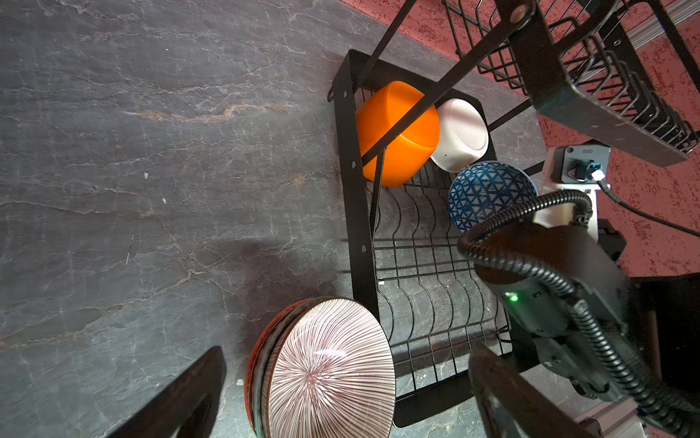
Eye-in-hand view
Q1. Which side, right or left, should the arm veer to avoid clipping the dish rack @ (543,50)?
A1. Left

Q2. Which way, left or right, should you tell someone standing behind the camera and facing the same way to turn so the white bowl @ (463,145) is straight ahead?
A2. Right

